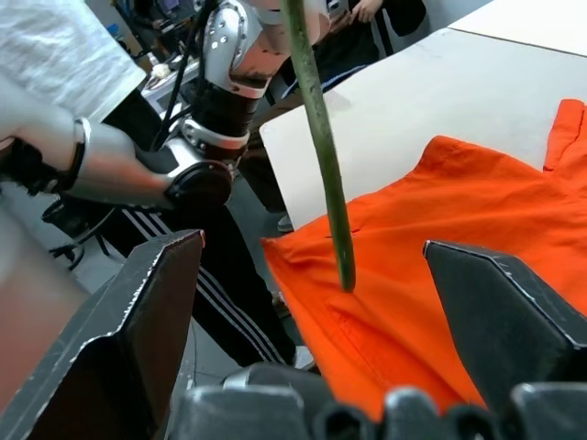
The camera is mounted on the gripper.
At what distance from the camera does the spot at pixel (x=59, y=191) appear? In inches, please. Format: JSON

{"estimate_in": 11.5}

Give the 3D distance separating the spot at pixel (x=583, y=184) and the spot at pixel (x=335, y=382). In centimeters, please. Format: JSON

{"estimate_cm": 23.8}

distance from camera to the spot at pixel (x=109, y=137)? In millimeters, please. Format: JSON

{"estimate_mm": 304}

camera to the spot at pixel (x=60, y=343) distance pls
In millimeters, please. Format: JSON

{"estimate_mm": 57}

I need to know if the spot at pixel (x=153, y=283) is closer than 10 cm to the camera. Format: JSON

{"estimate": true}

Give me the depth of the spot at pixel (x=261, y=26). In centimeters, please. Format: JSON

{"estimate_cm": 25.8}

